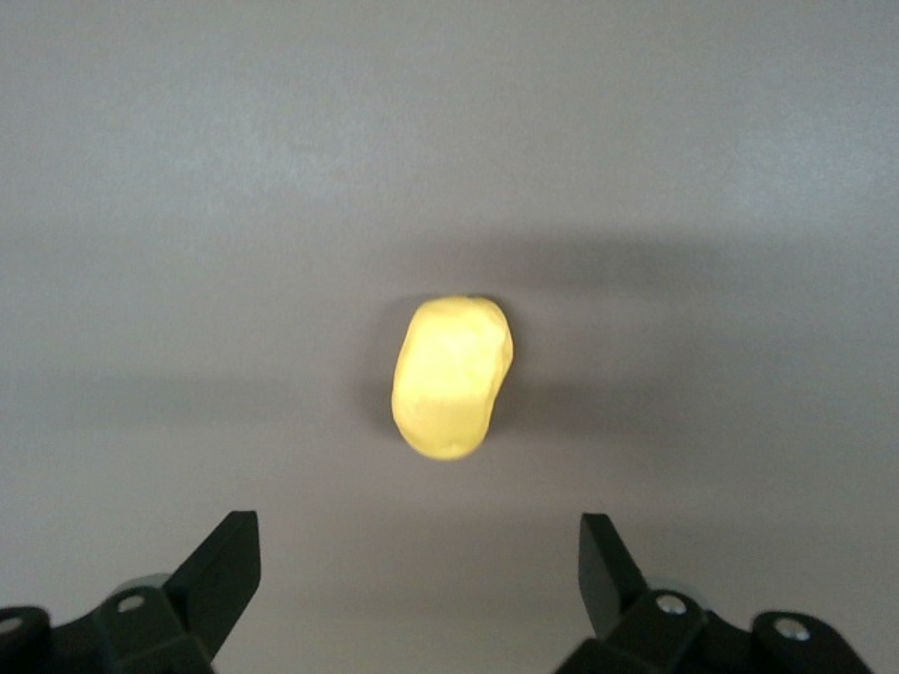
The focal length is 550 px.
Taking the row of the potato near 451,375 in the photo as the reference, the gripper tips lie below it.
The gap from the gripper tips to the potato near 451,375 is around 12.0 centimeters.
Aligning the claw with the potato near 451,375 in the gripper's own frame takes 0.9 centimeters to the right and 3.6 centimeters up.
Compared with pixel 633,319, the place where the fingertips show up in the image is lower.
